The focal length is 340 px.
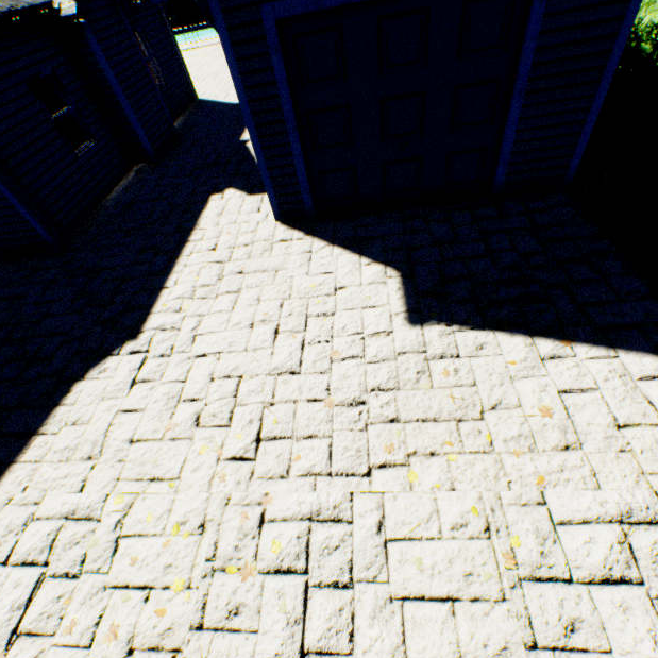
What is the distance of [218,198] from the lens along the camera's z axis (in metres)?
7.66

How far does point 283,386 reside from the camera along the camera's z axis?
4088mm

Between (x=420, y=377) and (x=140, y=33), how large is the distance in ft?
45.8

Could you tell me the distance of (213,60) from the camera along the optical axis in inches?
753

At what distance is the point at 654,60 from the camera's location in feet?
22.8

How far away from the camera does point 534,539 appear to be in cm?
276

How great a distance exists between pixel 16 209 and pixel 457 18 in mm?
8206

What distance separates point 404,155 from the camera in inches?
222

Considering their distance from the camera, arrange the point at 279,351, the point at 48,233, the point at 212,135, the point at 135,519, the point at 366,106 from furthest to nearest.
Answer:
the point at 212,135 > the point at 48,233 > the point at 366,106 > the point at 279,351 > the point at 135,519

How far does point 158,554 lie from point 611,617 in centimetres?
361

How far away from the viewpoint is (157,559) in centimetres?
307

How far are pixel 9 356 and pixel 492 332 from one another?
23.1 feet

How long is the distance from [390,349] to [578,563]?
2.50m

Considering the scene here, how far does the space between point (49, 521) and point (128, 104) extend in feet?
32.1

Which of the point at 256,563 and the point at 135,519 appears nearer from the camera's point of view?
the point at 256,563

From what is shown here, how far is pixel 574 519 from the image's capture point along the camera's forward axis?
2801 millimetres

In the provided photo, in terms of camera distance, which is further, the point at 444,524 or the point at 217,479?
the point at 217,479

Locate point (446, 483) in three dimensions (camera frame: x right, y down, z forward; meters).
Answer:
(1.08, 1.41, 3.12)

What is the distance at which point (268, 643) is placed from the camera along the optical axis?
2.58 metres

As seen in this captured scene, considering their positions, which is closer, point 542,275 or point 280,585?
point 280,585

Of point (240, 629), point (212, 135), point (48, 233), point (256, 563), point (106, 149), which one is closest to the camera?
point (240, 629)

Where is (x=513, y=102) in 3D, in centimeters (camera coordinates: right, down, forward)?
(270, -330, 499)

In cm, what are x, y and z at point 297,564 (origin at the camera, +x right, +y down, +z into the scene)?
(-27, 201, 288)
